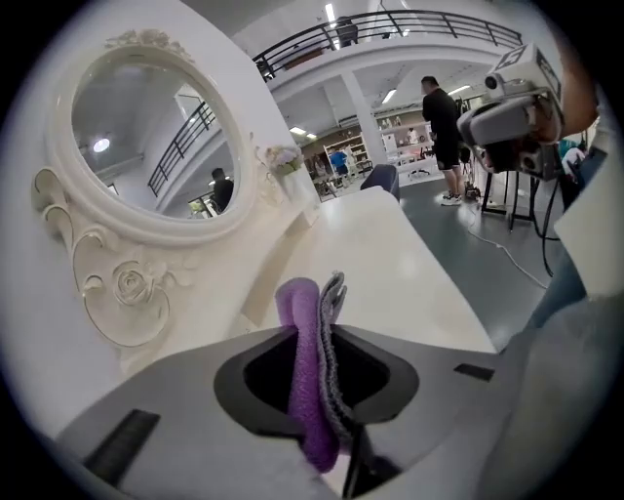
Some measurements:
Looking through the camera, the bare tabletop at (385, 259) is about 0.258 m away.
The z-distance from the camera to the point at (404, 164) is 3.077 m.
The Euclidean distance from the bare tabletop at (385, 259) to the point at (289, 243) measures 0.317 m.
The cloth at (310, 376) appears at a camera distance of 0.076 m.
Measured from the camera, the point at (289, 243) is 0.487 m away.
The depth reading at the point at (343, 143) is 4.102 m.
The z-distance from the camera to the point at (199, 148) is 2.818 m.
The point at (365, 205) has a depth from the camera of 0.509 m.
